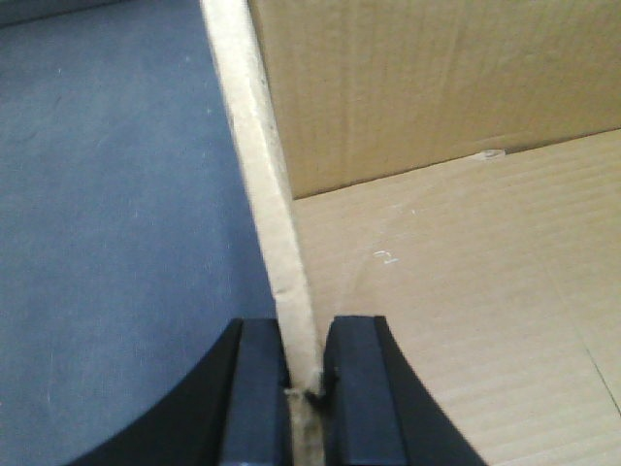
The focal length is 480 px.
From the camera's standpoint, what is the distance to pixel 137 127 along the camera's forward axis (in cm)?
55.2

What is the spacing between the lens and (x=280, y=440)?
0.073m

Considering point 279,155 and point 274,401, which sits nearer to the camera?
point 274,401

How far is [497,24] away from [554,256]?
0.474 feet

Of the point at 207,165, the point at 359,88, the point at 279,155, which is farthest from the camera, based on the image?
the point at 207,165

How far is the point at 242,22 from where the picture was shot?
11.3 centimetres

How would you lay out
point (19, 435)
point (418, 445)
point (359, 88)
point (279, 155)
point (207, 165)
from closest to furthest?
1. point (418, 445)
2. point (279, 155)
3. point (359, 88)
4. point (19, 435)
5. point (207, 165)

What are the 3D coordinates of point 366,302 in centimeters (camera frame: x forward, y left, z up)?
(28.4, -4.0, -5.4)

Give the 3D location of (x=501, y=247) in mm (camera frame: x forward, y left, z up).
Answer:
(301, -127, -23)

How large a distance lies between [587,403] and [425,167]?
0.167m

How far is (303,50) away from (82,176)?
0.378m

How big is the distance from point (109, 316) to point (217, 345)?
36.0 cm

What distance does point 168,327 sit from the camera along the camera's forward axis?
407 mm

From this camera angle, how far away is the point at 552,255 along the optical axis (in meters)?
0.296

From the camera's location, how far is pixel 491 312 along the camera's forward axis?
28.2cm

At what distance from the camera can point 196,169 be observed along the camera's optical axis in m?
0.502

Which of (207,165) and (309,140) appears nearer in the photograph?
(309,140)

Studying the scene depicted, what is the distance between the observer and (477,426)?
248 mm

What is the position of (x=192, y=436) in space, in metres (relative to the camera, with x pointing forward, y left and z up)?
(0.068, 0.015, -0.031)

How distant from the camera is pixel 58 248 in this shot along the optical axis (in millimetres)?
464

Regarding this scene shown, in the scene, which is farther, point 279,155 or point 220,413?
point 279,155

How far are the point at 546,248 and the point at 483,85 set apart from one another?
108 millimetres

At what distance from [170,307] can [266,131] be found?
343 millimetres
